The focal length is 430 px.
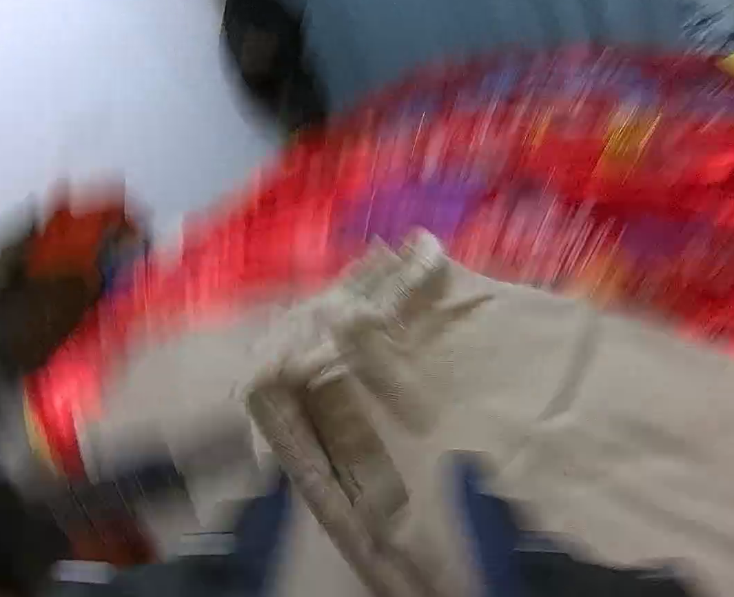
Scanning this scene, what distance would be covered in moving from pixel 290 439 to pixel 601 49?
5.681 ft

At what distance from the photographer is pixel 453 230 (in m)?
0.431

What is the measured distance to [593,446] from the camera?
185 mm

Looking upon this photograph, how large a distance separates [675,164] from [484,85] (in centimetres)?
77.5

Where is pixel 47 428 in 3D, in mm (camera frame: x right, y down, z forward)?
(-440, 162, 442)

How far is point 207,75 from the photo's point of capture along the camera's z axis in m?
2.265

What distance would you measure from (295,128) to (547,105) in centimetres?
214.3

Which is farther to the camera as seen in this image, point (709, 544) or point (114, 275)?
point (114, 275)

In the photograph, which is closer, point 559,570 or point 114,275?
point 559,570

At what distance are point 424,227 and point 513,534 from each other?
0.405 metres

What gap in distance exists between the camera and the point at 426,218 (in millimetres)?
471

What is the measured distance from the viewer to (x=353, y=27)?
7.641 ft

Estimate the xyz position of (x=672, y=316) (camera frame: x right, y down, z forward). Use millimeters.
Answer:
(211, 6, 240)

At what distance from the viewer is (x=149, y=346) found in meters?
0.425

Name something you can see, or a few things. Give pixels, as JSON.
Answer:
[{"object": "pants", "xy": [352, 453]}]

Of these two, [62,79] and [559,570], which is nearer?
[559,570]

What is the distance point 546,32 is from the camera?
5.973 ft

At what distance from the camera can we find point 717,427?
148mm
